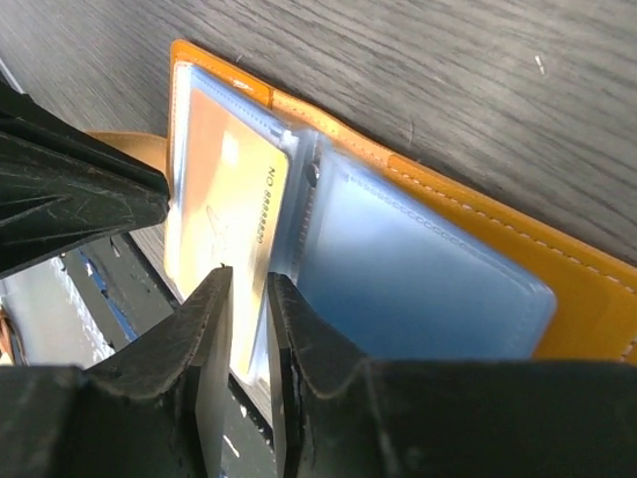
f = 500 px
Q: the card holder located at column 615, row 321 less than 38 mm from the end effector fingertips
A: No
